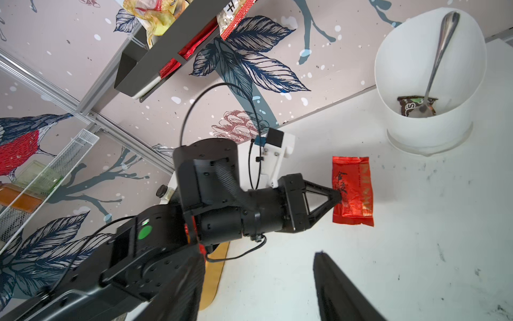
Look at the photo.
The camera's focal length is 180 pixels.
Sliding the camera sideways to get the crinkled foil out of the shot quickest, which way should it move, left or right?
left

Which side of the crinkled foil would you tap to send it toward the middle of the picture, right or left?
right

